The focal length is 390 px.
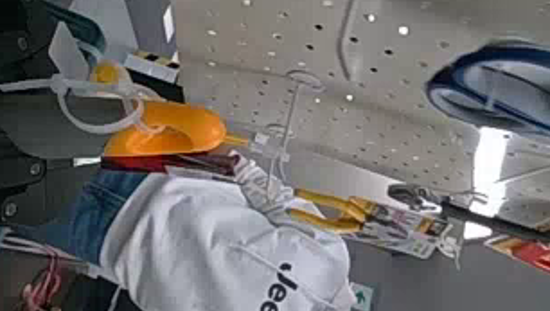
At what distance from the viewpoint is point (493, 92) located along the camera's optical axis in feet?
0.585

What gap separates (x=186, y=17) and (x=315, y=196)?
0.263m

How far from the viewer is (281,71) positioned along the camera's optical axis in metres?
0.379

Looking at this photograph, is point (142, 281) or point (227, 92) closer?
point (227, 92)

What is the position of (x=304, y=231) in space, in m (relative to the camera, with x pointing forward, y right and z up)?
(0.983, 0.073, -0.190)

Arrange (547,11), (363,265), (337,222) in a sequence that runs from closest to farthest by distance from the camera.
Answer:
1. (547,11)
2. (337,222)
3. (363,265)

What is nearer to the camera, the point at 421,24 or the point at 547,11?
the point at 547,11

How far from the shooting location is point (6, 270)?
30.56 inches

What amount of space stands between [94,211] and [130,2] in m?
2.085

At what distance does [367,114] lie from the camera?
0.411 meters

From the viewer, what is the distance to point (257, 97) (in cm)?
45.0

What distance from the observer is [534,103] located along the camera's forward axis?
0.178 meters

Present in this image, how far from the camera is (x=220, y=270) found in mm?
859

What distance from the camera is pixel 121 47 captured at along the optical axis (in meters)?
2.629

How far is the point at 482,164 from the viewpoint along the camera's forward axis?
0.441m

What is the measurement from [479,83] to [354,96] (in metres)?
0.209

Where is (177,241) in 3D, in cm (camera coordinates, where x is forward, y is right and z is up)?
(86.1, -22.0, -19.3)

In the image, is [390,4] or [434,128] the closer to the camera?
[390,4]

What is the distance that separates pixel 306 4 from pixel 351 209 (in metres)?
0.285

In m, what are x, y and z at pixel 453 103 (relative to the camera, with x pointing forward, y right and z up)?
(0.217, 0.097, 0.028)

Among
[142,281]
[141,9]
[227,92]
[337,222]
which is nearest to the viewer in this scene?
[227,92]

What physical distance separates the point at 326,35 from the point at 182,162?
0.772 ft
